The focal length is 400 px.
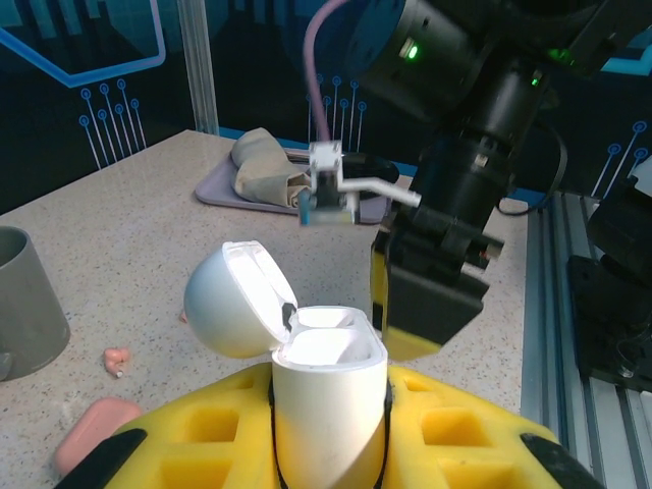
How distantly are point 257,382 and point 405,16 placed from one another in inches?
7.52

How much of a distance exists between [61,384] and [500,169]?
1.302 ft

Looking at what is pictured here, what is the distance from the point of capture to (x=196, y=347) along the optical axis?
0.387 meters

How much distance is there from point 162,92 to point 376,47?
710 mm

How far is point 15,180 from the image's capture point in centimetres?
57.9

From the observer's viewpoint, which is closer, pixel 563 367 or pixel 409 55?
pixel 409 55

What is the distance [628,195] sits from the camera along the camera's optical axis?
0.362 metres

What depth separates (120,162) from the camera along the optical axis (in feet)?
2.371

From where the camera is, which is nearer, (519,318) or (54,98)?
(519,318)

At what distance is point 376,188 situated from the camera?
0.247 meters

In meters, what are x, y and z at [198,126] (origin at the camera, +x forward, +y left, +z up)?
(0.901, 0.291, 0.267)

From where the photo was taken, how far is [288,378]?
0.065 metres

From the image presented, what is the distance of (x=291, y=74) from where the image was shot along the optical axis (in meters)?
0.782

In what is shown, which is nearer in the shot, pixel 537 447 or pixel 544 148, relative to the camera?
pixel 537 447

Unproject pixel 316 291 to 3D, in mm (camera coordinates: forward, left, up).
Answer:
(459, 11, -55)

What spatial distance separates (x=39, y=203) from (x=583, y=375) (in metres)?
0.742

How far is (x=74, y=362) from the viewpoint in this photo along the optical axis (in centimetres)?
36.8
